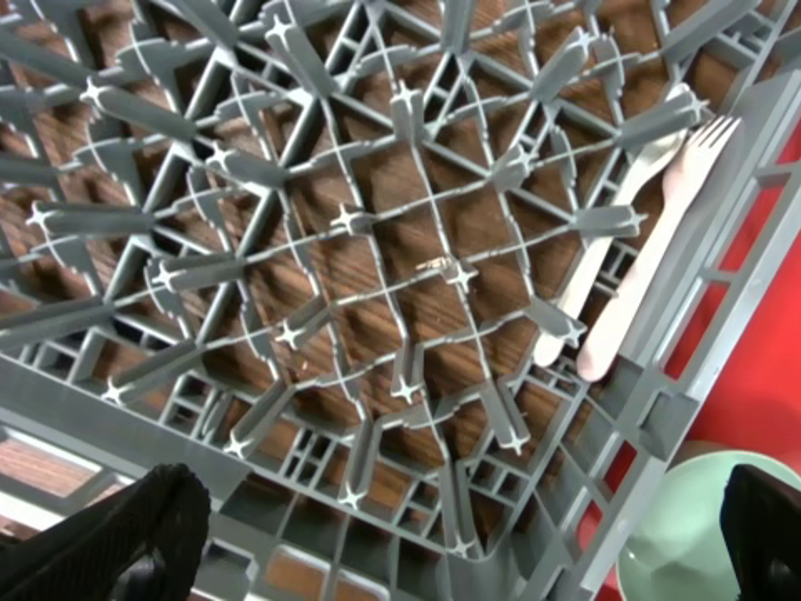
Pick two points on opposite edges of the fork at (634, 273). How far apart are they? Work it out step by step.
Real size ~ 15.7 cm
Endpoints: (580, 376), (718, 117)
Apparent size = sqrt((718 - 580)**2 + (376 - 117)**2) = 293 px
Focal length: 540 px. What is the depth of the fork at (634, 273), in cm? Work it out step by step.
Distance = focal length * real size / apparent size = 540 * 15.7 / 293 = 28.9 cm
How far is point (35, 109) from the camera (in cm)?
27.5
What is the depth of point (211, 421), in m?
0.29
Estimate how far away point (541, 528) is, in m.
0.29
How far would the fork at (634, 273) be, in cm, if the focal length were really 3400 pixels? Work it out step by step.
Distance = focal length * real size / apparent size = 3400 * 15.7 / 293 = 182.2 cm
